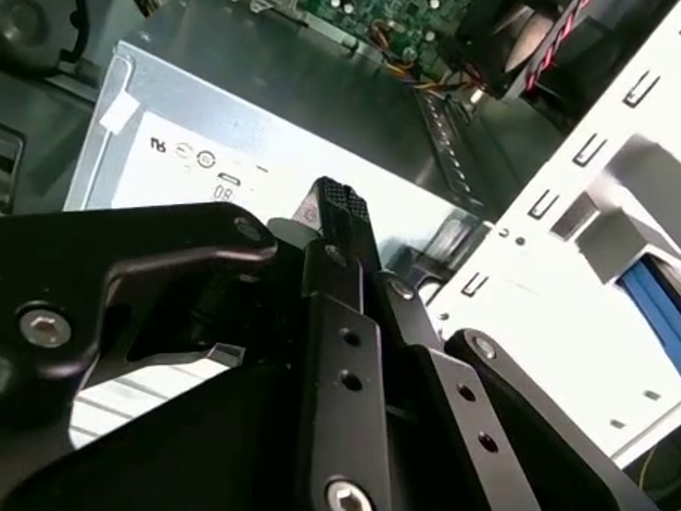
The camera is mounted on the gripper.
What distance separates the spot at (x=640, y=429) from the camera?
About 519 mm.
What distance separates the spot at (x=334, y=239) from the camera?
About 135 mm.
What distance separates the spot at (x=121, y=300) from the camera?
About 89 mm.
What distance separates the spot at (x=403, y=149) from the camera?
About 236 mm.
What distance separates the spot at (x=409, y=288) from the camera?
About 132 mm.
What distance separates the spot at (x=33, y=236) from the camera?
About 83 mm.
